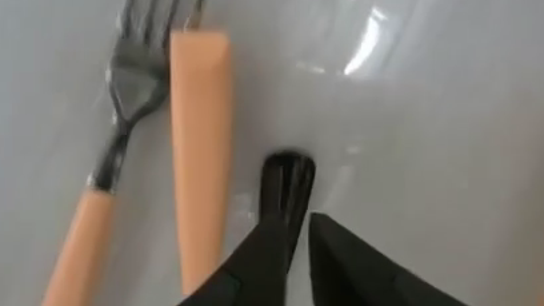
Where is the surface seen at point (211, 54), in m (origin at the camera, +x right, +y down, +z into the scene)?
(-0.017, -0.028, 0.123)

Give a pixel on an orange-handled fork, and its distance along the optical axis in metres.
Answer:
(116, 139), 0.141 metres

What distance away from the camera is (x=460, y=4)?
14.5cm

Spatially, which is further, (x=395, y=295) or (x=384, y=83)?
(x=384, y=83)

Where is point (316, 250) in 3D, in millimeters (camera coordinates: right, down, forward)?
(9, 20, 89)

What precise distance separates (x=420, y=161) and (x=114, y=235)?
11.3 cm

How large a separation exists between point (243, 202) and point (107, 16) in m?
0.076

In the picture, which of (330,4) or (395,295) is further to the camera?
(330,4)

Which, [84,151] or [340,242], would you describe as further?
[84,151]

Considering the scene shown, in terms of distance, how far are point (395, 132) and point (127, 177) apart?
0.094 metres

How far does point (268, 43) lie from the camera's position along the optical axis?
142 mm

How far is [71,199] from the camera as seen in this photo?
15.0cm

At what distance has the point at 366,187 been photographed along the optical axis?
6.25 inches

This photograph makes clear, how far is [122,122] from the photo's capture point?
13.9cm

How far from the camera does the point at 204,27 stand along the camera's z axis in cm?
13.9

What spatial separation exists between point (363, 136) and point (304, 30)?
1.66 inches

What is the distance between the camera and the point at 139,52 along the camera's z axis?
135 millimetres

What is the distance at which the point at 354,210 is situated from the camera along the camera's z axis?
0.526 ft
